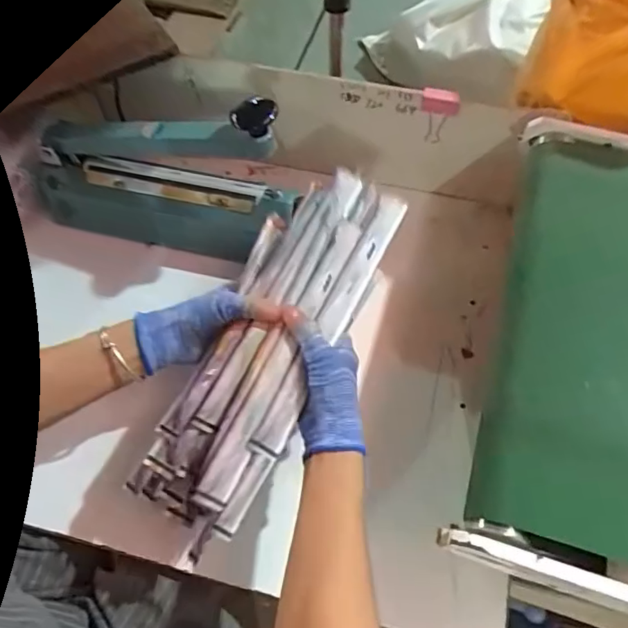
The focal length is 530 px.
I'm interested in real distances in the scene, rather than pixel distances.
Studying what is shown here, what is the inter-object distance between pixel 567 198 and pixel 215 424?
1.288 ft

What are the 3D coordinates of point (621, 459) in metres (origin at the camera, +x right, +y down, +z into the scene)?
(0.224, 0.106, 0.390)

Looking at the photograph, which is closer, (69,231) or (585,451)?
(585,451)

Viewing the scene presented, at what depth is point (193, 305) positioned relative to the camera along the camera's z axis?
0.470 m

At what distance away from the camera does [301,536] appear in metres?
0.381

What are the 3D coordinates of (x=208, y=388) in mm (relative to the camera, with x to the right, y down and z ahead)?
(-90, 64, 455)

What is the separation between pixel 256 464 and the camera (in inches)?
17.12

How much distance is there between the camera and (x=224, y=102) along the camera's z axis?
2.143 feet

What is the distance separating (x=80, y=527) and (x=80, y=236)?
36.4cm

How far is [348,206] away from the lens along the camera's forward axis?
0.528 m

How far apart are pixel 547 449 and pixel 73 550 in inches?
17.32

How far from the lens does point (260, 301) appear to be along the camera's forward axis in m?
0.469

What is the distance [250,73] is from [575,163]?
389 mm

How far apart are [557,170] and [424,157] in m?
0.184

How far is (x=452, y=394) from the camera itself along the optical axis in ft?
1.850

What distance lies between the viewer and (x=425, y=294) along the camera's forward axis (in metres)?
0.637

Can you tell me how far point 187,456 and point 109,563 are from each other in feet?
0.534

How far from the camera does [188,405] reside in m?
0.450

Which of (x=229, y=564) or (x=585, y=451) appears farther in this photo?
(x=229, y=564)

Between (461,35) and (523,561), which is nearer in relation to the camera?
(523,561)

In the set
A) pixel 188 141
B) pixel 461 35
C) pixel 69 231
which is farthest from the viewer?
pixel 461 35

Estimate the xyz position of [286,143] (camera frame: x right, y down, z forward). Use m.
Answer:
(-0.037, -0.228, 0.715)

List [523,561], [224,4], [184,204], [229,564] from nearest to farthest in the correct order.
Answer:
[523,561], [229,564], [184,204], [224,4]
